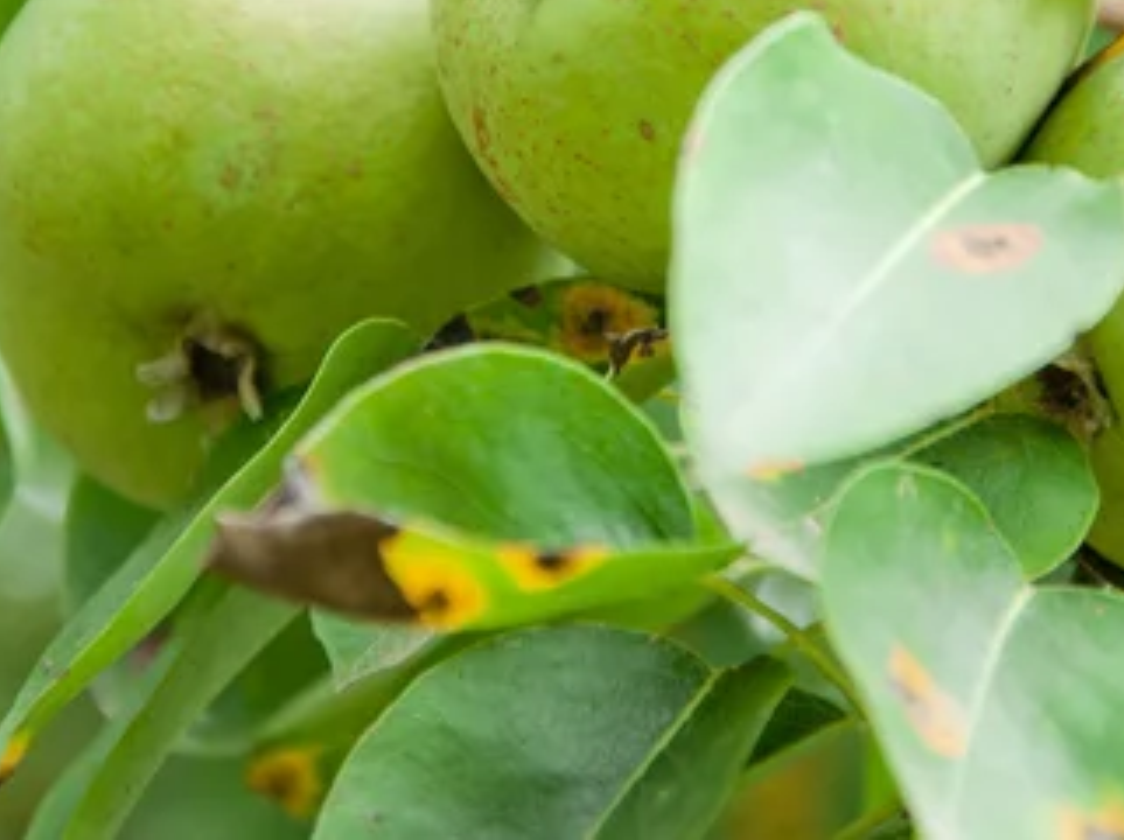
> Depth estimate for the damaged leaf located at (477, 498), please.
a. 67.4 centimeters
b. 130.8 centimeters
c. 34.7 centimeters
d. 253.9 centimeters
c
